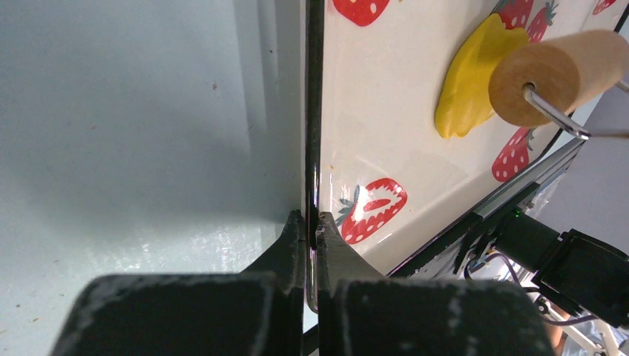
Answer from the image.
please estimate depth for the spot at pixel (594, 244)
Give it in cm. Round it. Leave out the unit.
35
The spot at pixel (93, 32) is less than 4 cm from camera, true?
no
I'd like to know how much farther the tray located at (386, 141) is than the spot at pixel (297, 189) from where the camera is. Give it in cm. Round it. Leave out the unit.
2
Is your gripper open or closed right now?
It looks closed, with the fingertips together at the dark rim.
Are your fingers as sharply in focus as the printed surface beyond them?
No, the nearest parts of the fingers are blurry, while the printed surface is sharper.
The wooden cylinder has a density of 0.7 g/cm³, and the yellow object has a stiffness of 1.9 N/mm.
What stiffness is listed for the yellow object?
1.9 N/mm
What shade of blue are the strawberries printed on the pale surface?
They're red, not blue.
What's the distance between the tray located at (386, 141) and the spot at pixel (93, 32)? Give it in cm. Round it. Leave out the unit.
13
